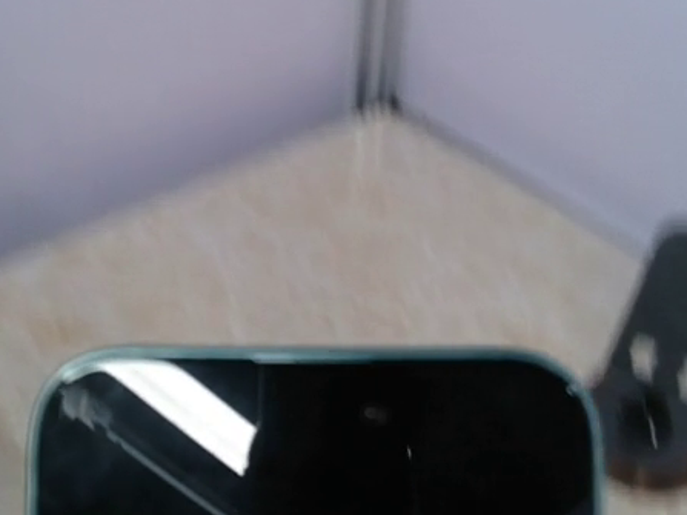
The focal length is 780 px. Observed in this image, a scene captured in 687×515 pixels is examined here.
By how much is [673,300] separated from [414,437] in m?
0.37

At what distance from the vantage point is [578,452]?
0.09 m

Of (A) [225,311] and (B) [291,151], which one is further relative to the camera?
(B) [291,151]

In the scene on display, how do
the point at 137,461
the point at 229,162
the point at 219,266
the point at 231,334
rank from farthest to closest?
the point at 229,162
the point at 219,266
the point at 231,334
the point at 137,461

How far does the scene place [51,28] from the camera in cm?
54.7

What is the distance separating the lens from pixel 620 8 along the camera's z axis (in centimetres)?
58.1

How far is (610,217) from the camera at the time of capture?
26.16 inches

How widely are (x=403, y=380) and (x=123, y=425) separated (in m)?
0.03

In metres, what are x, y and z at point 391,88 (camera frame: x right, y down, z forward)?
(0.050, -0.176, 0.806)

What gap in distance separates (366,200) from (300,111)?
170mm

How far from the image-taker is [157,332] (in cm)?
51.4

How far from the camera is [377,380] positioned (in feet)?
0.31

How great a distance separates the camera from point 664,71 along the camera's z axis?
22.63 inches

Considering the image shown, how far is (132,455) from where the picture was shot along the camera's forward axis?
0.298ft

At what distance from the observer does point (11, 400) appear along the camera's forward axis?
456 mm

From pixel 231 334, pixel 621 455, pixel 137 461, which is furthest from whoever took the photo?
pixel 231 334

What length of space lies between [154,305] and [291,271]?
0.10 metres

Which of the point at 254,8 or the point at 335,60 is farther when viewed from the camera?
the point at 335,60

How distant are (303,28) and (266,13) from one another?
50mm

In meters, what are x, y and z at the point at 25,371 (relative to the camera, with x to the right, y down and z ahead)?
(-0.203, 0.074, 0.476)

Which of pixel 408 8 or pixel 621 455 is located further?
pixel 408 8

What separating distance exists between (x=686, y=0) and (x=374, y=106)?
0.35m

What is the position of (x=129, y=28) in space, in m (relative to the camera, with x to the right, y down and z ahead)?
(-0.169, -0.182, 0.593)
